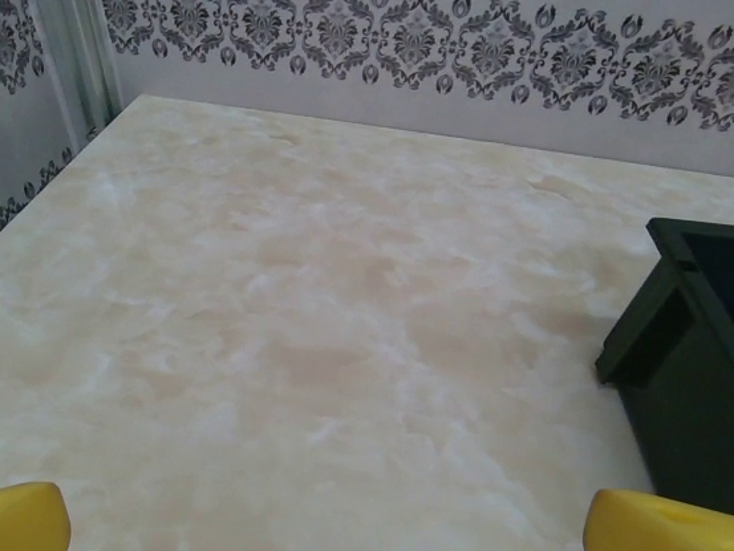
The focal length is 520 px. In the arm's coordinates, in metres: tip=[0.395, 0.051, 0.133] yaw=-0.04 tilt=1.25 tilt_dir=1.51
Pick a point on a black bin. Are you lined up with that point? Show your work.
Black bin: at (677, 357)
Going straight down, the gripper lands: below the image
Offset right in the image ≈ 0.159 m
Offset up in the image ≈ 0.108 m
Image right, in the arm's axes = (cos(yaw), sin(yaw)) = (cos(-0.04), sin(-0.04)) = (0.999, -0.040)
Image up, in the arm's axes = (-sin(yaw), cos(yaw)) = (0.040, 0.999)
Move = offset right × image right + offset up × image up = 0.159 × (0.999, -0.040) + 0.108 × (0.040, 0.999) = (0.163, 0.102) m
Target = tip + move = (0.395, 0.051) + (0.163, 0.102) = (0.558, 0.153) m
Length of the move = √(0.163² + 0.102²) = 0.192 m
Lined up (within 0.02 m)? 0.192 ≥ 0.02, so no
